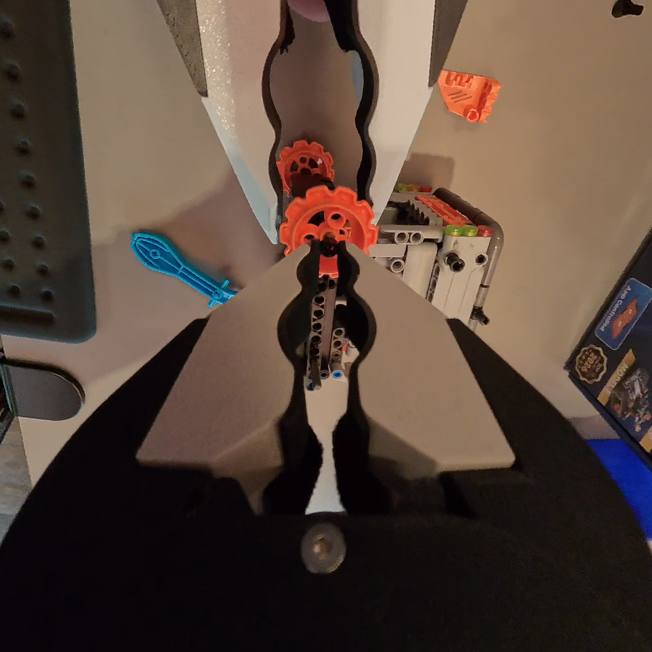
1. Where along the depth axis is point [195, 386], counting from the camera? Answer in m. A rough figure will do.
0.08 m
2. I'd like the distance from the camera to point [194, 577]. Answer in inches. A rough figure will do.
2 in
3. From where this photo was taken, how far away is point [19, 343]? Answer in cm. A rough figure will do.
34 cm
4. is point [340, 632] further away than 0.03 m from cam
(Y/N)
Y
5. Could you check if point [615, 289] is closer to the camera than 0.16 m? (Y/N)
N
